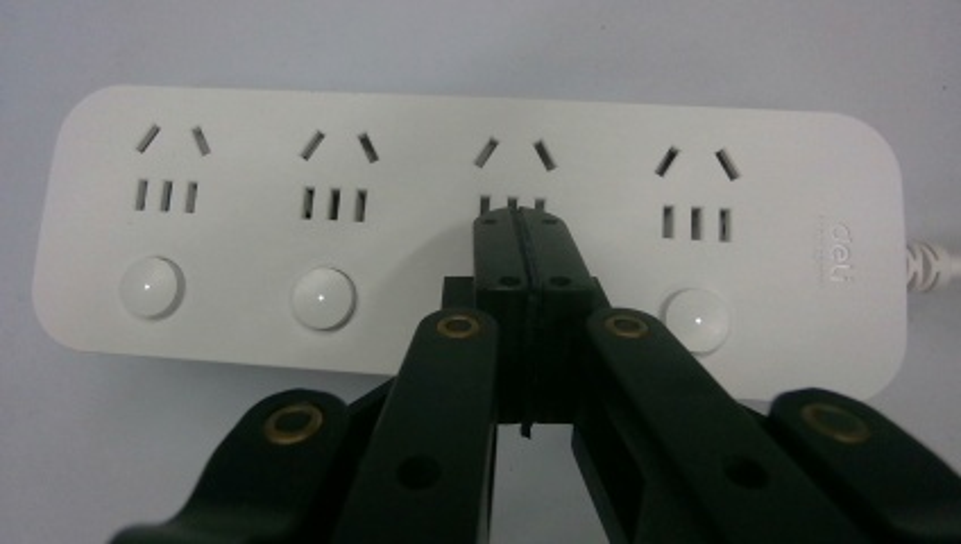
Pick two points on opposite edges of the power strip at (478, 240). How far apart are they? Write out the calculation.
Real size ≈ 20.1 cm
Endpoints: (44, 220), (902, 261)
Size in pixels = sqrt((902 - 44)^2 + (261 - 220)^2) = 859 px
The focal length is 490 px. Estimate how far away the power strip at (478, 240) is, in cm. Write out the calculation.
Distance from the camera = focal length * real size / size in pixels = 490 * 20.1 / 859 = 11.5 cm
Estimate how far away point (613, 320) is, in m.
0.077
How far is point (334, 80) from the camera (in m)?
0.156
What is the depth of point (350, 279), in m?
0.114
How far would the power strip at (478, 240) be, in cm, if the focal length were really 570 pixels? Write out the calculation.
Distance from the camera = focal length * real size / size in pixels = 570 * 20.1 / 859 = 13.3 cm
